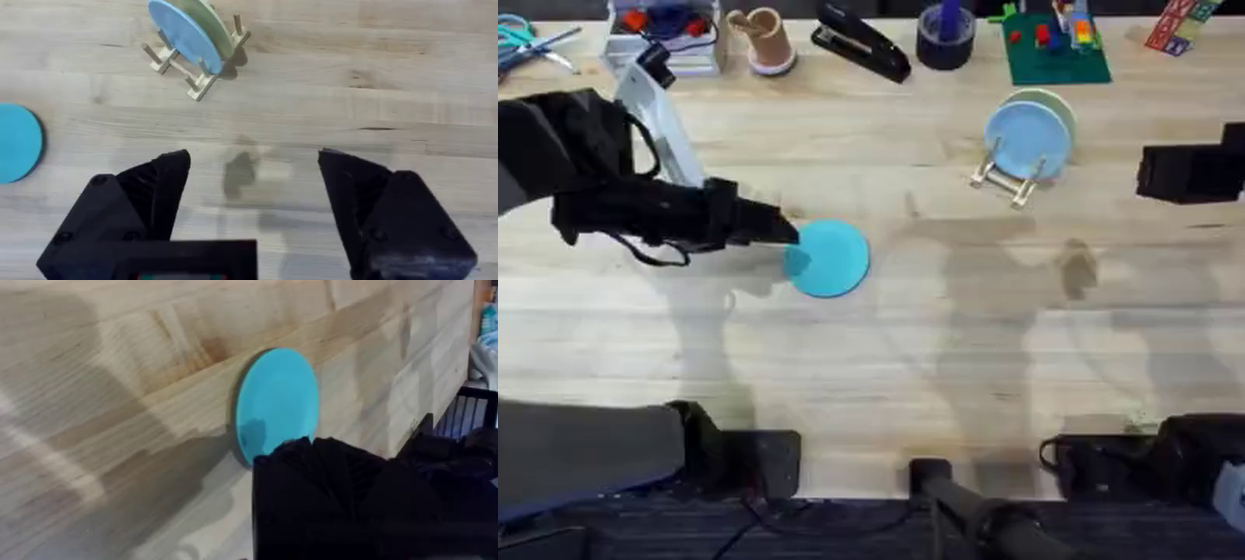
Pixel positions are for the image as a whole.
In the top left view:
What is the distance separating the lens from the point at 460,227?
0.392 meters

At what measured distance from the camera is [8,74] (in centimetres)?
42.2

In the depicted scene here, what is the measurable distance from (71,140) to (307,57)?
362 mm

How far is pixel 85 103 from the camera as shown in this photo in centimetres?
41.6

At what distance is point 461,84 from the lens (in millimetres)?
412

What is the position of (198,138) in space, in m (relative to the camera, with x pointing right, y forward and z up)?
(-0.077, 0.409, -0.004)

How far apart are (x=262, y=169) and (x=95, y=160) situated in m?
0.239

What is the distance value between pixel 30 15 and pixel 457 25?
641mm

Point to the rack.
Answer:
[204,82]

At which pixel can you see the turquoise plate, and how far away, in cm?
(16,143), 40.7 cm

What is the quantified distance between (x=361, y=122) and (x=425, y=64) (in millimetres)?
130

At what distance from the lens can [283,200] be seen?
0.399m

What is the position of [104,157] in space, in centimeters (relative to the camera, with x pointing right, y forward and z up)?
(-21.2, 40.9, -3.0)

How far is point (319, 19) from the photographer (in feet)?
1.390

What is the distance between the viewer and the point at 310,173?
402mm

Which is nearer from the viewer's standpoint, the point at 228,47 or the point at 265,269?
the point at 228,47

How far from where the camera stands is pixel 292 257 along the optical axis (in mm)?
392

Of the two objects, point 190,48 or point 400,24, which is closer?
point 190,48

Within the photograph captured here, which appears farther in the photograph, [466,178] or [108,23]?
[108,23]
